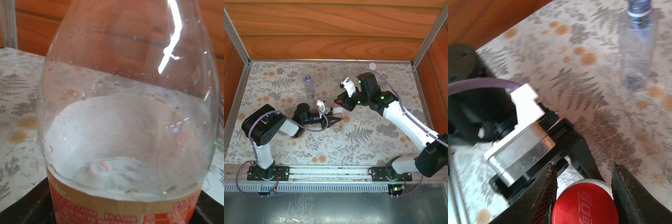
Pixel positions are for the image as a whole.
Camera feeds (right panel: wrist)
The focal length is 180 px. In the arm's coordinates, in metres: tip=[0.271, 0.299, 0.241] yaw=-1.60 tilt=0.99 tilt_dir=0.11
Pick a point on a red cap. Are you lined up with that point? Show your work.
Red cap: pixel (584, 209)
Spot straight below the gripper: (613, 200)
Gap right in the picture: about 0.002 m
Gap up in the picture: about -0.017 m
Picture right, in the arm's axes = (cos(yaw), sin(yaw)) = (cos(-1.60), sin(-1.60)) = (-0.029, -1.000)
Picture up, in the arm's axes = (-sin(yaw), cos(yaw)) = (1.000, -0.029)
Move = gap right * picture right + gap up * picture up = 0.002 * (-0.029, -1.000) + (-0.017) * (1.000, -0.029) = (-0.017, -0.002) m
New position = tip + move = (0.271, 0.299) + (-0.017, -0.002) = (0.254, 0.297) m
Distance to move = sqrt((-0.017)^2 + (-0.002)^2) = 0.017 m
Lined up (within 0.02 m)? 0.017 < 0.02, so yes
